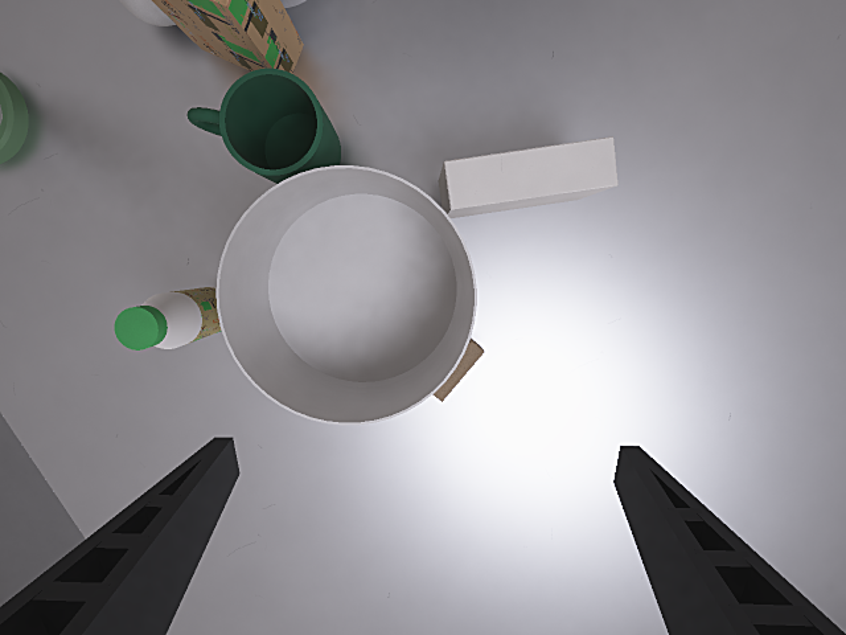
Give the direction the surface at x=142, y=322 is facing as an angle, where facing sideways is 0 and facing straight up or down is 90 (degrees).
90 deg
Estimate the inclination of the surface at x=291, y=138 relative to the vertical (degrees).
90 deg
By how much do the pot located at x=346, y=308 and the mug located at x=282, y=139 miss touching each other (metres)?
0.007 m
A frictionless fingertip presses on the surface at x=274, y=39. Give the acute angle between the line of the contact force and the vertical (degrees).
90 deg
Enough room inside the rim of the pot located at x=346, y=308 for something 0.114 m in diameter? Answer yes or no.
yes
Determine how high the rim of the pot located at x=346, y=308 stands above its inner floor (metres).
0.109 m
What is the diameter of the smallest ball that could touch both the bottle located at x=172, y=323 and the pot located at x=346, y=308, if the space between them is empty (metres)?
0.027 m
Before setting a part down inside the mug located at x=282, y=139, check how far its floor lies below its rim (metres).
0.094 m
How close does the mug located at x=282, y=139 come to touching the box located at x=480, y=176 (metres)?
0.091 m
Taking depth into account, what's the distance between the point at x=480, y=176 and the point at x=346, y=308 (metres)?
0.181 m
